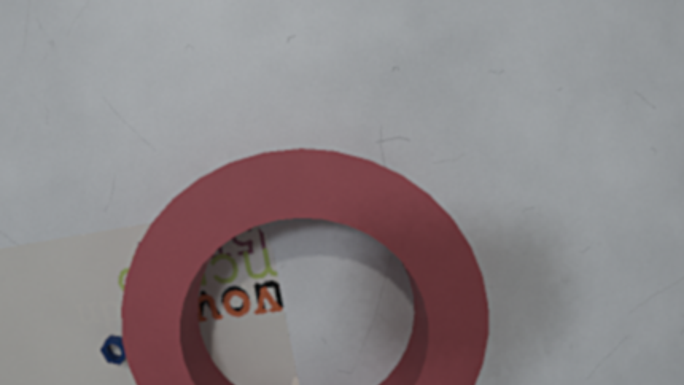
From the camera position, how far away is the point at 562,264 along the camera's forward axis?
0.17 metres

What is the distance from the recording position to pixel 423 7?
157mm

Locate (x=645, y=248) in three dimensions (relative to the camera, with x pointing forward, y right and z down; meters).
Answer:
(0.170, 0.122, 0.022)

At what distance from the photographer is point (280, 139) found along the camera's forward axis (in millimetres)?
159

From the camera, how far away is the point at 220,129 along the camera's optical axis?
0.16 m

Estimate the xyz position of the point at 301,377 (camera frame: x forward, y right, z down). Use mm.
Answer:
(167, -14, 67)

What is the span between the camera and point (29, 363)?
0.16m

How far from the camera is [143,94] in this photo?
0.15 meters

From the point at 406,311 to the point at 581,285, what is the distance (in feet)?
0.23

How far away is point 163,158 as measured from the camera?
15.7 centimetres

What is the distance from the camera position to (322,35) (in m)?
0.16

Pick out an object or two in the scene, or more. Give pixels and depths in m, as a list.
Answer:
- nut (110, 352): 0.160 m
